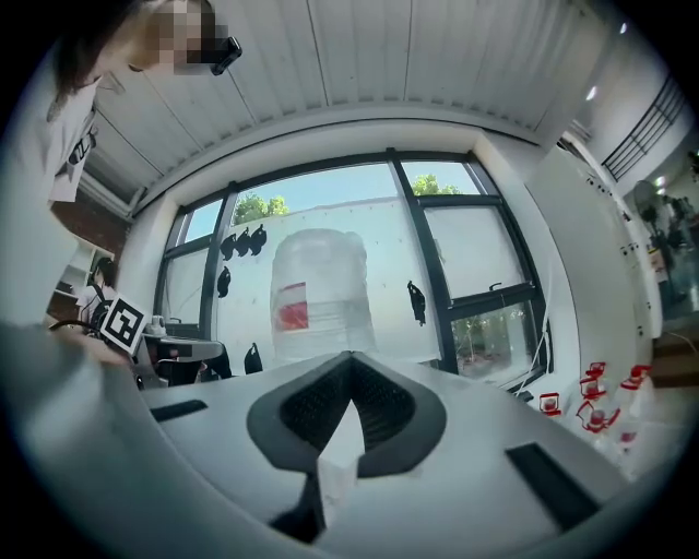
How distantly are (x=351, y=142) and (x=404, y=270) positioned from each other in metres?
1.281

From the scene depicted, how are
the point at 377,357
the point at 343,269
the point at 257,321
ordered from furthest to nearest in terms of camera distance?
the point at 257,321 → the point at 343,269 → the point at 377,357

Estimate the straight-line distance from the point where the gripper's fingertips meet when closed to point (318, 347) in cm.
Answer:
22.6

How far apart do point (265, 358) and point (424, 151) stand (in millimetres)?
2337

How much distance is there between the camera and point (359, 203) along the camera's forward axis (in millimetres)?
1305

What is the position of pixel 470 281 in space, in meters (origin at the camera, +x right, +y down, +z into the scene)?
(0.825, 0.039, 1.001)

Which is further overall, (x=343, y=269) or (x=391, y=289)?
(x=391, y=289)

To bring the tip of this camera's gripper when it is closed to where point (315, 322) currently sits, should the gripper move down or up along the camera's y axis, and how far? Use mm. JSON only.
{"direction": "down", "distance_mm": 43}

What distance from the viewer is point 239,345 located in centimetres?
105.0

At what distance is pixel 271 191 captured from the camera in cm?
148.2

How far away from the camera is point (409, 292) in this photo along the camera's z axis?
3.436ft

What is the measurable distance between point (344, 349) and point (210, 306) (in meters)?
1.411

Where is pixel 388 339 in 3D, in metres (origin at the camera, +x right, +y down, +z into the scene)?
(0.232, 0.396, 0.979)

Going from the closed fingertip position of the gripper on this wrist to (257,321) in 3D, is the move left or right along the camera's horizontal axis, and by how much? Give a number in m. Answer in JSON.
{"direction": "left", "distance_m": 0.681}

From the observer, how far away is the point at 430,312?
0.976 m

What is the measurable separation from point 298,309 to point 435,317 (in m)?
0.907

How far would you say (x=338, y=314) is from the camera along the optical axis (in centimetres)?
33.7

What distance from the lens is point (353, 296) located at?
0.376 metres

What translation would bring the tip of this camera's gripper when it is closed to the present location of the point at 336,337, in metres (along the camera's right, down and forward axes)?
(-0.021, 0.071, 0.210)

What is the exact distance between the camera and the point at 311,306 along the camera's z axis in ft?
1.107

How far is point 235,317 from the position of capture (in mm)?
1116

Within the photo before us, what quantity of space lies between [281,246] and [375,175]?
1.376 m

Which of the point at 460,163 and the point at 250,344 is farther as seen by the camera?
the point at 460,163

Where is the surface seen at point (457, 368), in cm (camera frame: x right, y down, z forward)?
(64.6, 56.7, 82.8)

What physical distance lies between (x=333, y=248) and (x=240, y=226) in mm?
1442

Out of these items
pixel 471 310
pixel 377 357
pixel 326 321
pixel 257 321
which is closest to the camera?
pixel 377 357

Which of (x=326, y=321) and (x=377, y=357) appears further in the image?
(x=326, y=321)
